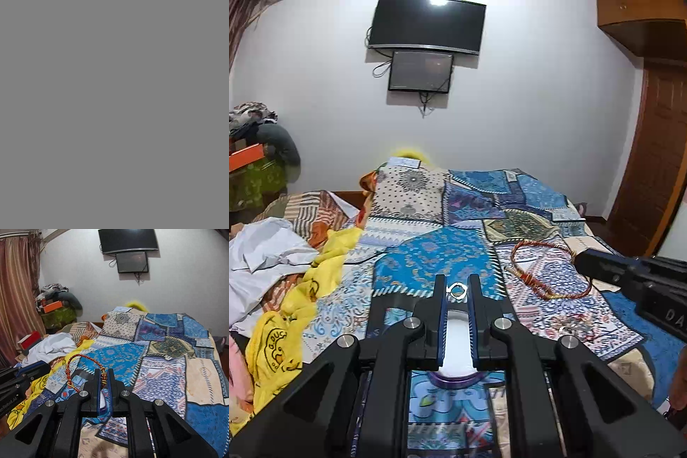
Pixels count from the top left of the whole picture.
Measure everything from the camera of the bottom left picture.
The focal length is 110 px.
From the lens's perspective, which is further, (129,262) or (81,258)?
(81,258)

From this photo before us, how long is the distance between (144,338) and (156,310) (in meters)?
0.95

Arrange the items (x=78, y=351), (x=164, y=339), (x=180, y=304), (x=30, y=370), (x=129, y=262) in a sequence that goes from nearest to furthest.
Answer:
1. (x=30, y=370)
2. (x=164, y=339)
3. (x=78, y=351)
4. (x=129, y=262)
5. (x=180, y=304)

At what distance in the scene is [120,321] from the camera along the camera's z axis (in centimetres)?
68.7

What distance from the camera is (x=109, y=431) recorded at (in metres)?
0.16

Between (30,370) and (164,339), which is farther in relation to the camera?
(164,339)

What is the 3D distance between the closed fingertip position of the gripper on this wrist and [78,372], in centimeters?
26.3

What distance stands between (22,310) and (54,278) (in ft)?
2.76

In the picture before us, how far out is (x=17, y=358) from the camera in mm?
896

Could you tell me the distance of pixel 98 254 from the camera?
45.53 inches

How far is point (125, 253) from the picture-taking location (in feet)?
3.33

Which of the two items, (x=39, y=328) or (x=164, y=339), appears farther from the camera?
(x=39, y=328)

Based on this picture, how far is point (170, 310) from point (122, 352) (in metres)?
1.25

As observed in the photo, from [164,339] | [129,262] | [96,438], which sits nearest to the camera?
[96,438]

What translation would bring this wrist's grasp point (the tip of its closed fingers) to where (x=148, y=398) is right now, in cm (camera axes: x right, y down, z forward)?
(9.7, 8.8, 9.7)

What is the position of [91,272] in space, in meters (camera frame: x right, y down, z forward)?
(-0.308, -1.062, 1.341)

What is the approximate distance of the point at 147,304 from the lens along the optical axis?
139.1cm

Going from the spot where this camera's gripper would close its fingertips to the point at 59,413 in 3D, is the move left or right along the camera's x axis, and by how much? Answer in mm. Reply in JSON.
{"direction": "left", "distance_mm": 23}

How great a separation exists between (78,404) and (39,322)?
6.275ft

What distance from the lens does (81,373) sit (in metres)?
0.35

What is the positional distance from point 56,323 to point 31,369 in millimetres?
1579

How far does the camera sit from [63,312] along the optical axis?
1488mm

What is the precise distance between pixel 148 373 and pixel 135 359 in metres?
0.08

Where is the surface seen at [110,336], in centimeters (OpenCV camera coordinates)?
(-2.2, -4.3, 66.9)

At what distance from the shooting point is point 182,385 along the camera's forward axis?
0.795ft

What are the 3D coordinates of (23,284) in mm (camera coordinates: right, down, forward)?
(-1455, -1012, 1125)

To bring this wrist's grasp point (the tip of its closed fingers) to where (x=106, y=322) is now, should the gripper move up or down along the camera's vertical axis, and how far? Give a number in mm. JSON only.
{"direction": "up", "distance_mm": 179}
